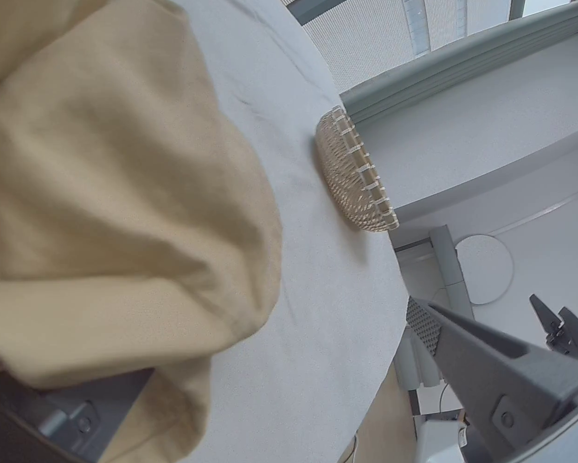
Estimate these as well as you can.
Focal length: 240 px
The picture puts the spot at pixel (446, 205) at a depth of 82.5 in.
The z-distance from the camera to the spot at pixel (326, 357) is 10.4 in.
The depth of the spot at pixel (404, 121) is 66.0 in.
